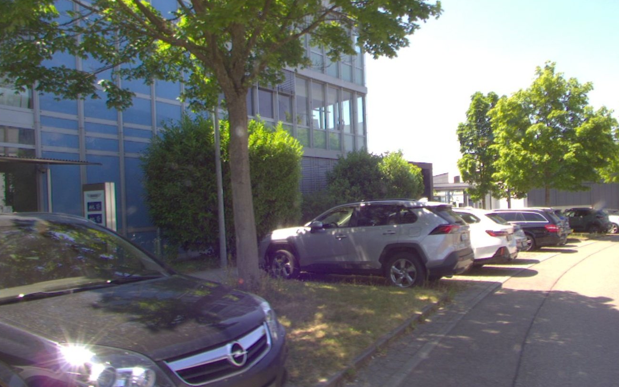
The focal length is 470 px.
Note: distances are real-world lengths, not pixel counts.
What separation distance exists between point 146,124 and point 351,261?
956cm

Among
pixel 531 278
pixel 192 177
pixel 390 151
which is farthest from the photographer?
pixel 390 151

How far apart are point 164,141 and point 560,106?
1884cm

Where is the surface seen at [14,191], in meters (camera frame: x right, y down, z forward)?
(-7.85, -0.04, 13.13)

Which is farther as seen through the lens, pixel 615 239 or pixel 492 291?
pixel 615 239

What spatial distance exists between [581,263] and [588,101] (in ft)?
42.9

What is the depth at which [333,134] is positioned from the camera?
23614 mm

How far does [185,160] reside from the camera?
41.2 ft

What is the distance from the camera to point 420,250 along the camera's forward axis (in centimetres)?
816

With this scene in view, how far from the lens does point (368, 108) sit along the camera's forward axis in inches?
1015

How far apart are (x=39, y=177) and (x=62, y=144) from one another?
112 centimetres

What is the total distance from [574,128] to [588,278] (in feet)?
46.2

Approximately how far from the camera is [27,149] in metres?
13.0

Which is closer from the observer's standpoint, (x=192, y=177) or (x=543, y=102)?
(x=192, y=177)

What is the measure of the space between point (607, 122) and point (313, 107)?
14.3 m

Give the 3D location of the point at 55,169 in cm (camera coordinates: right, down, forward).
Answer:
(-679, -61, 1311)

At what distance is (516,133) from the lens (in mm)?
25319

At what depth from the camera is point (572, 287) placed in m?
8.83

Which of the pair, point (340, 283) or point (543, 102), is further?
point (543, 102)

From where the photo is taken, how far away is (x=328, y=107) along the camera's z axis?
23278mm

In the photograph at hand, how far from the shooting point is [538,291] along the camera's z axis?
329 inches

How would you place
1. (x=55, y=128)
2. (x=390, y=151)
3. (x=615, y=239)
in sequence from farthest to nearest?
1. (x=615, y=239)
2. (x=390, y=151)
3. (x=55, y=128)

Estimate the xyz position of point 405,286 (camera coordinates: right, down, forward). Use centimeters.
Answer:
(175, 161, 825)
